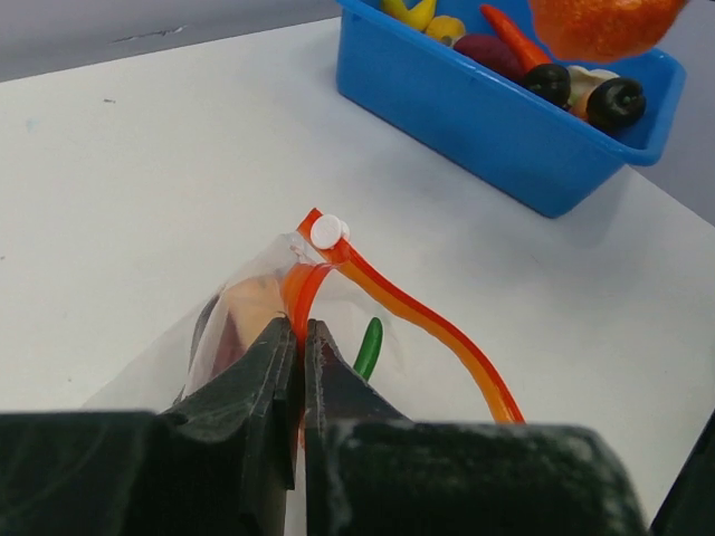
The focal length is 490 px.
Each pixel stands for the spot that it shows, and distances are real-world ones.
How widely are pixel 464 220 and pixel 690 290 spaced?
0.278m

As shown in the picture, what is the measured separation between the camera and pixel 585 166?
0.511m

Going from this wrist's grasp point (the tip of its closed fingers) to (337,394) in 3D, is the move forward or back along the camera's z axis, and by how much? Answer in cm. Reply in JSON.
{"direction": "back", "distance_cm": 6.2}

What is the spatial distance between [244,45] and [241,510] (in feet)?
2.283

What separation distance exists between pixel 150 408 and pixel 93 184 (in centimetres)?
23.1

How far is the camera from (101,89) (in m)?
0.519

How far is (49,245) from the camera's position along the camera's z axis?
0.386 m

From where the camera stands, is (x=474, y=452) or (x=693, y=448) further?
(x=693, y=448)

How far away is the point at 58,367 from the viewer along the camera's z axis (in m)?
0.329

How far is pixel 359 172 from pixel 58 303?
33.3 centimetres

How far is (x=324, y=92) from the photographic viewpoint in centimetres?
63.5

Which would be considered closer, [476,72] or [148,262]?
[148,262]

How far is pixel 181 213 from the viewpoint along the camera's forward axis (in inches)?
17.53

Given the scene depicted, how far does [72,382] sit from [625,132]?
2.108ft

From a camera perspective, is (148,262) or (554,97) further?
(554,97)

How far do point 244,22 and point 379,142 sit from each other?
299mm

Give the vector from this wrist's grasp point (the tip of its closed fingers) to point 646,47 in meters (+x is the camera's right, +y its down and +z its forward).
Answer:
(0.173, -0.138, 0.127)

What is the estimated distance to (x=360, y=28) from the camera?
0.551 m

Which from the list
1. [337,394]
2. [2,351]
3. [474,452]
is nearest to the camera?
[474,452]

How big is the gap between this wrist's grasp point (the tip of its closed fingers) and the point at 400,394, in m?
0.264

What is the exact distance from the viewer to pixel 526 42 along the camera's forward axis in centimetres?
70.4

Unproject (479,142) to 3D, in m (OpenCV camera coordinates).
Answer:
(0.137, -0.143, 0.564)

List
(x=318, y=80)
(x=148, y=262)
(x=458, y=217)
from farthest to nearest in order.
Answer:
(x=318, y=80), (x=458, y=217), (x=148, y=262)

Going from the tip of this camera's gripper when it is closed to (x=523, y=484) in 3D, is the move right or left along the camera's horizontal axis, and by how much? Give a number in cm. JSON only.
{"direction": "right", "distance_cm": 2.8}

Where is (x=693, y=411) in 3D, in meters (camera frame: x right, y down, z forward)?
(0.312, 0.134, 0.474)

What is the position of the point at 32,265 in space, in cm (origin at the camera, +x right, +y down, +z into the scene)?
(-26.3, -0.2, 37.0)

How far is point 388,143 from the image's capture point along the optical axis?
1.976 feet
